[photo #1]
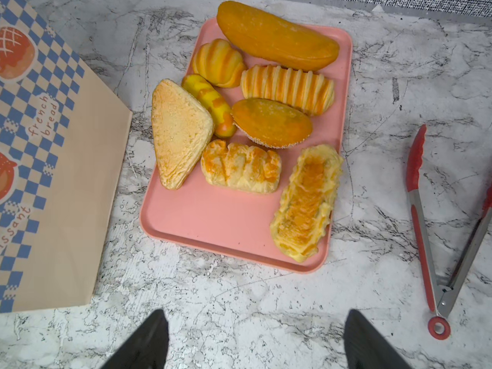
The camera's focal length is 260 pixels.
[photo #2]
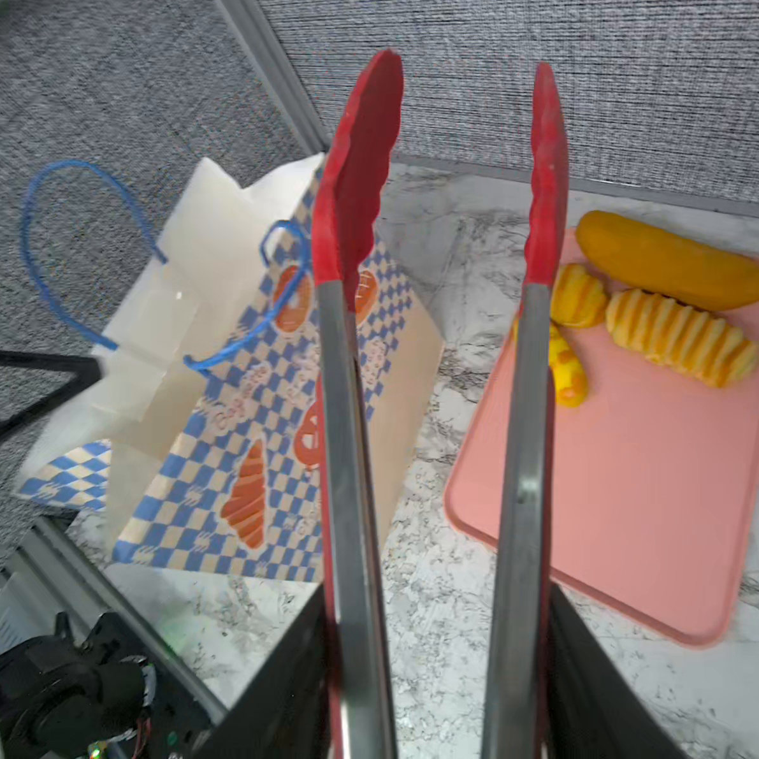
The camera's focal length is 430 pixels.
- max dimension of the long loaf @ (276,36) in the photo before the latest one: 19.7 cm
